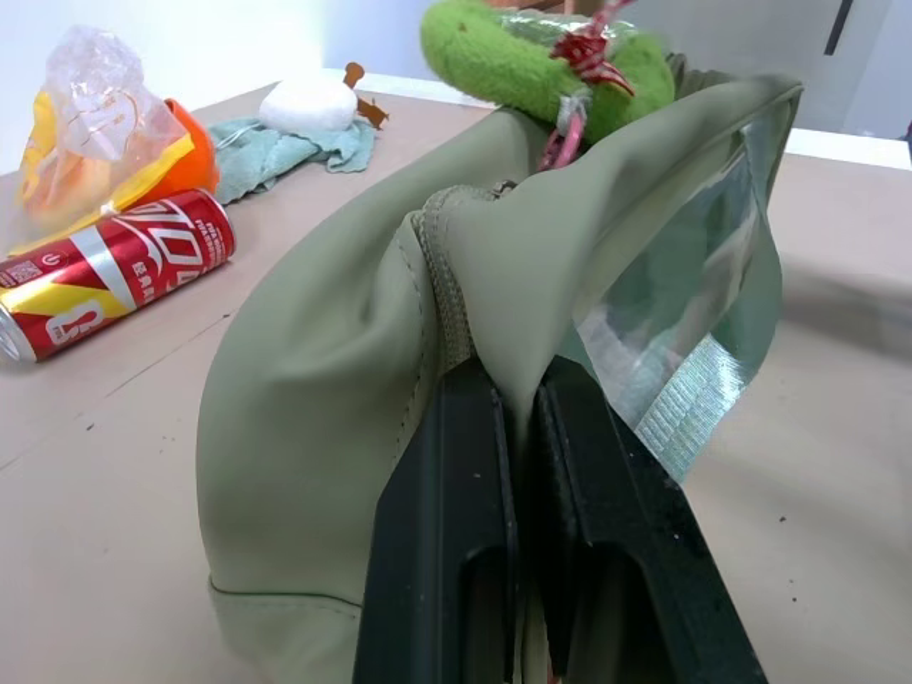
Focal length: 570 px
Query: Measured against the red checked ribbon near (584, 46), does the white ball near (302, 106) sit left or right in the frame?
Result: left
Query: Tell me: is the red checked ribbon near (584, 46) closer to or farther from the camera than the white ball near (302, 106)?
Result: closer
